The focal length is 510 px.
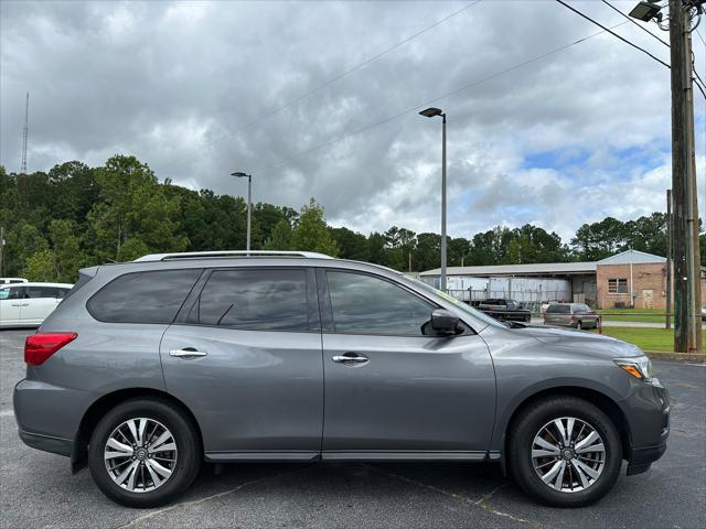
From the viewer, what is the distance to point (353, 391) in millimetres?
3502

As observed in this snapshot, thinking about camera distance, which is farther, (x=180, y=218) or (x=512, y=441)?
(x=180, y=218)

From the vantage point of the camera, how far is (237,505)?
3557 millimetres

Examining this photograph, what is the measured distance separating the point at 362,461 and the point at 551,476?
1.30m

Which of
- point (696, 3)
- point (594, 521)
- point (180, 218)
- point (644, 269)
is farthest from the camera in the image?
point (180, 218)

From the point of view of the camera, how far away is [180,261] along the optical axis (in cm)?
402

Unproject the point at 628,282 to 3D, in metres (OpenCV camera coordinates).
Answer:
(30.15, 1.99, 56.38)

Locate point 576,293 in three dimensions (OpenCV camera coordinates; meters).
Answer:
(28.68, 3.75, 66.06)

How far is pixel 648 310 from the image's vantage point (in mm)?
52406

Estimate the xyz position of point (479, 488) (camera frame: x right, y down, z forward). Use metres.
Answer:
(0.95, 1.69, 3.88)

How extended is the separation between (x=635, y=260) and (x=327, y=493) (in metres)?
61.3

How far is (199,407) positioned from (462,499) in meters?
1.97

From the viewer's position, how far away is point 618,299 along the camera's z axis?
56719 millimetres

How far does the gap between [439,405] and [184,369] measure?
1770 millimetres

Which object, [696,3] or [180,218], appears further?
[180,218]

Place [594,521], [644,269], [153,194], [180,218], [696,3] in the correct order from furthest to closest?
[180,218], [644,269], [153,194], [696,3], [594,521]

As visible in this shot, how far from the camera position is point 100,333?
369 cm

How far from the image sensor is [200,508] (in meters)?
3.51

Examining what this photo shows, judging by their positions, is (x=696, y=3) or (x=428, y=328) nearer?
(x=428, y=328)

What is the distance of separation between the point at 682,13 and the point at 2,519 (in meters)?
15.8

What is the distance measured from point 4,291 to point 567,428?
19.6 meters

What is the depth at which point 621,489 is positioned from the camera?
3.91 m

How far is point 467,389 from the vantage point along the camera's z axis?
352 cm
